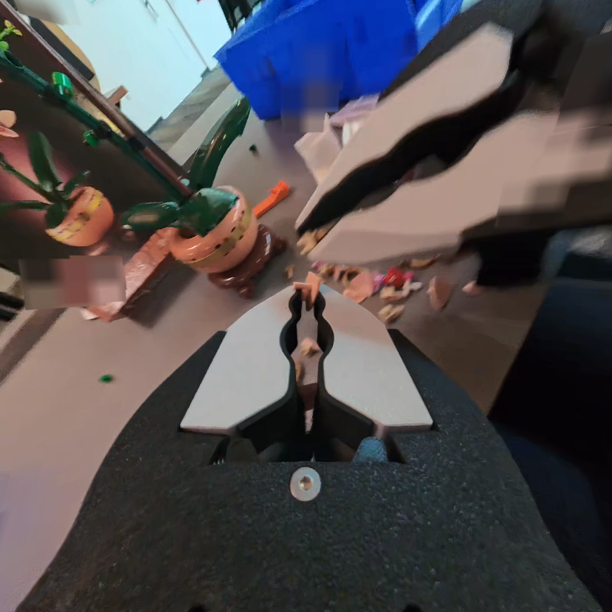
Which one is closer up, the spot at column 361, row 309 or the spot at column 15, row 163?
the spot at column 361, row 309

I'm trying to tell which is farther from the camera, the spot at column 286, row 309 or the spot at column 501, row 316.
the spot at column 501, row 316

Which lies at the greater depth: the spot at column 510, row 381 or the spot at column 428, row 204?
the spot at column 510, row 381

